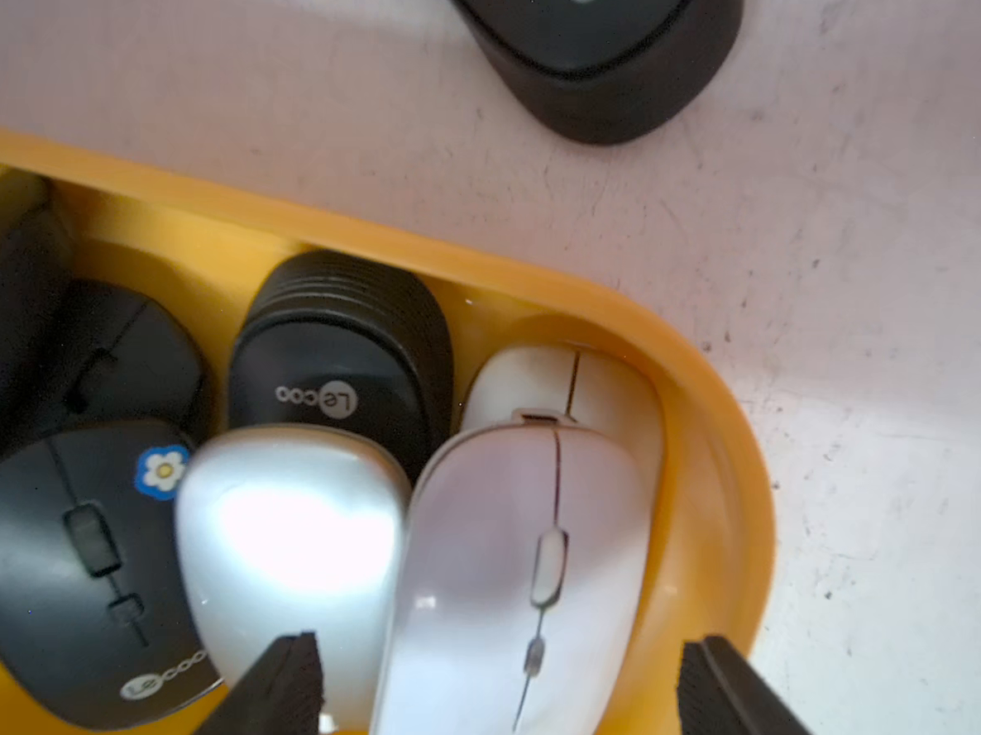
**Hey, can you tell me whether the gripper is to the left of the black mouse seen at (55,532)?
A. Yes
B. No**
B.

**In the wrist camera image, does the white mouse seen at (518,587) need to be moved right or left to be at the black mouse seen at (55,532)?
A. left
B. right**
A.

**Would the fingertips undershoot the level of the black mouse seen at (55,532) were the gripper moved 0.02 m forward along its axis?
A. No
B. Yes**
B.

